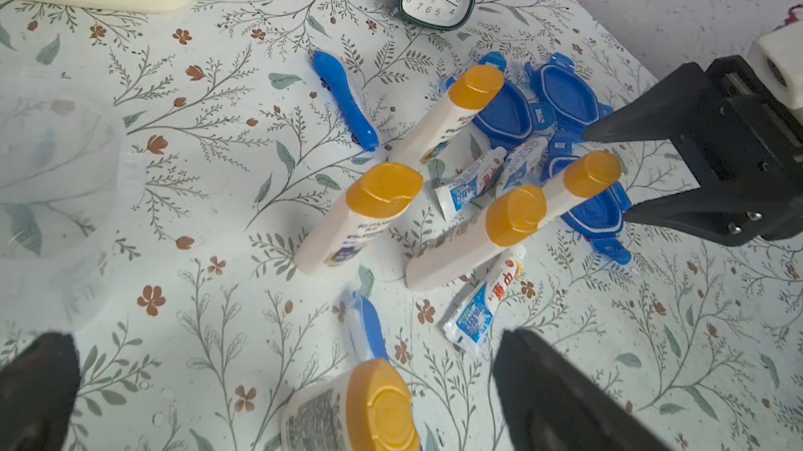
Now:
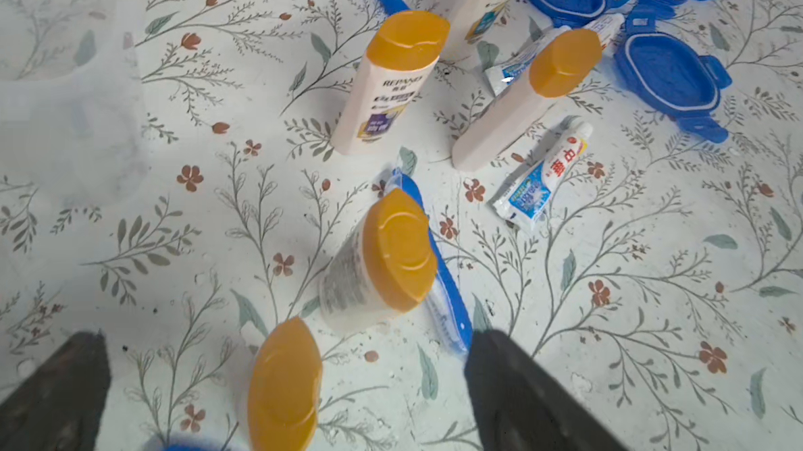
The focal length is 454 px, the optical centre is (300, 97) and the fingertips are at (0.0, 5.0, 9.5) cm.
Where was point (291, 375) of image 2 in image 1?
out of view
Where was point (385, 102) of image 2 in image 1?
[356, 239]
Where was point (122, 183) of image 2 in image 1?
[78, 307]
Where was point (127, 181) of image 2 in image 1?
[83, 305]
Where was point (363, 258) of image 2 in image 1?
[346, 429]
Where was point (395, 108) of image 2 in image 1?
[363, 242]
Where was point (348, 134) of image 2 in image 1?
[315, 258]
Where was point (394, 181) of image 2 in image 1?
[354, 305]
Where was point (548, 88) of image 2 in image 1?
[502, 239]
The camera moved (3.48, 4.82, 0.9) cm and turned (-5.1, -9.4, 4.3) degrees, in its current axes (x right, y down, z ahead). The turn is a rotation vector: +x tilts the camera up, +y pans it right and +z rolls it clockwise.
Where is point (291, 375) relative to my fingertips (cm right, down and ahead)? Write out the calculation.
In image 1: out of view, so can't triangulate
Depth by eye: about 18.6 cm
Right of the camera: about -0.4 cm
Down from the camera: about 10.7 cm
From the fingertips = (right, down, depth) - fingertips = (-0.4, 10.7, 18.6) - (0.0, 5.0, 9.5) = (-0.4, 5.7, 9.1) cm
Would closing now pinch that exact spot? no
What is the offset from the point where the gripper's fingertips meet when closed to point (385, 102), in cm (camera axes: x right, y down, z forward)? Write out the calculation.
In image 1: (356, 239)
Lens distortion: small, but non-square pixels can throw off triangulation
Depth by eye: about 25.9 cm
Right of the camera = (x - centre x) * depth / focal length = (385 - 300) * 25.9 / 454 = 4.8 cm
Down from the camera = (y - centre y) * depth / focal length = (102 - 97) * 25.9 / 454 = 0.3 cm
From the fingertips = (right, down, depth) - fingertips = (4.8, 0.3, 25.9) - (0.0, 5.0, 9.5) = (4.8, -4.7, 16.4) cm
Would closing now pinch that exact spot? no
